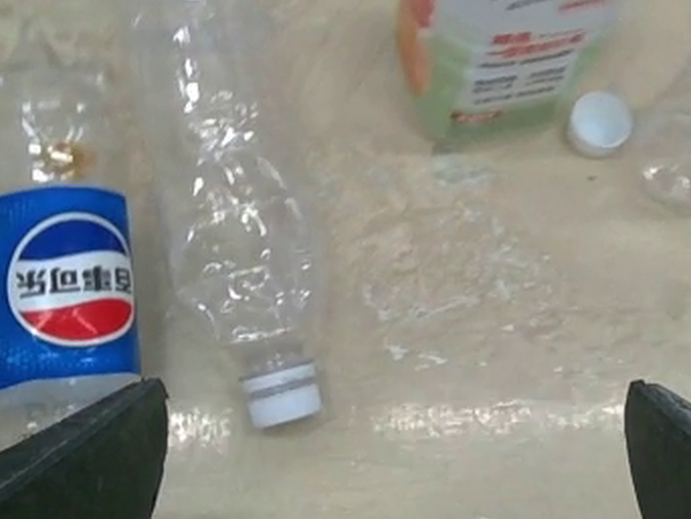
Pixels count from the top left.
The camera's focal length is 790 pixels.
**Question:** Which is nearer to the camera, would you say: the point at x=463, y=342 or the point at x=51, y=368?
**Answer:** the point at x=51, y=368

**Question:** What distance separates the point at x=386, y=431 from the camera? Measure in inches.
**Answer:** 13.8 inches

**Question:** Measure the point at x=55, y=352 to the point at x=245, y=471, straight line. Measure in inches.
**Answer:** 3.7 inches

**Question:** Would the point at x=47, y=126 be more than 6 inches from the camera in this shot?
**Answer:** yes

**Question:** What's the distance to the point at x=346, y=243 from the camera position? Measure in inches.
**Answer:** 14.8 inches

